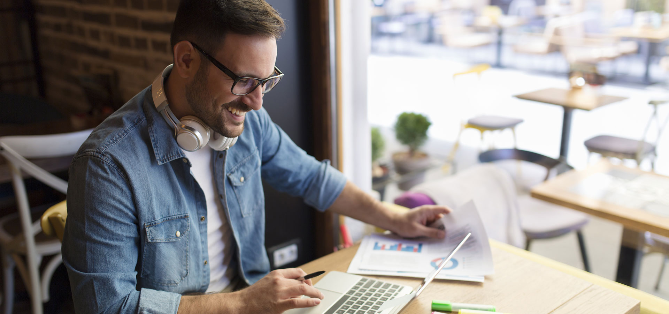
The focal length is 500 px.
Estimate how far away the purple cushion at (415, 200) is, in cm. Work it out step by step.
Opposite edges: (393, 201), (435, 201)
Physical size: about 16.2 cm
Size in the image = 435 - 393 = 42 px
Distance = focal length * physical size / size in the image = 500 * 16.2 / 42 = 192.9 cm
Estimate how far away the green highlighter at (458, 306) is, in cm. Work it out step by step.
Opposite edges: (431, 304), (495, 309)
Physical size: about 13.2 cm
Size in the image = sqrt((495 - 431)^2 + (309 - 304)^2) = 64 px
Distance = focal length * physical size / size in the image = 500 * 13.2 / 64 = 103.1 cm
